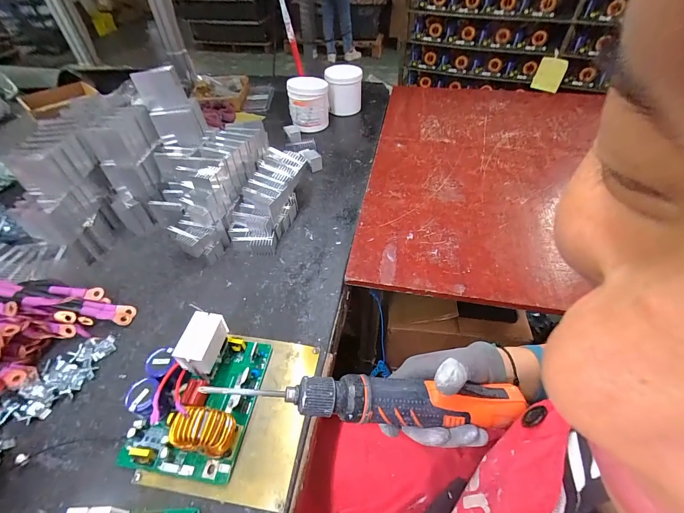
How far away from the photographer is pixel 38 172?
462 mm

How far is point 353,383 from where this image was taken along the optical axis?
0.914 ft

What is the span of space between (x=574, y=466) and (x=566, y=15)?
1.533 metres

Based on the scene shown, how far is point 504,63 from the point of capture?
52.98 inches

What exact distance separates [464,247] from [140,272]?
51.7cm

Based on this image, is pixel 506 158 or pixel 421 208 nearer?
pixel 421 208

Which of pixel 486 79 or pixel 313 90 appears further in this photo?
pixel 486 79

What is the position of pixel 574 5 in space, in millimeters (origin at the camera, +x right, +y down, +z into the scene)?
(826, -892, 1145)

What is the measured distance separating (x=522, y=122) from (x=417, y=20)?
3.051 ft

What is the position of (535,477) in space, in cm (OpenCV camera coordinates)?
(14.2, 16.2, 23.6)

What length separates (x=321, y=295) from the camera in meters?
0.474

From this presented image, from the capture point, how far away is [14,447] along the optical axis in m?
0.341

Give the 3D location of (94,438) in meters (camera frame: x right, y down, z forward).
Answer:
(-0.267, 0.197, 0.349)

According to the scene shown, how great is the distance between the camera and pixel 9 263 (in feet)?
1.516

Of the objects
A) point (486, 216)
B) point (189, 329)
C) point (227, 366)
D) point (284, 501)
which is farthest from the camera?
point (486, 216)

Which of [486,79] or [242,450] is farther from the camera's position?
[486,79]

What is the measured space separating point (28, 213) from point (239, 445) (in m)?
0.452

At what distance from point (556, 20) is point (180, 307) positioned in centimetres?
157.4

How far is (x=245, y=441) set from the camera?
342 millimetres

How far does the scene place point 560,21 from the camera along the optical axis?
1.188 metres

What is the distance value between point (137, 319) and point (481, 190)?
2.045 feet

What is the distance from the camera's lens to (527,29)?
125.4 cm

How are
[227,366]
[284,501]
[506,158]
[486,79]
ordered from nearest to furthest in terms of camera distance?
1. [284,501]
2. [227,366]
3. [506,158]
4. [486,79]
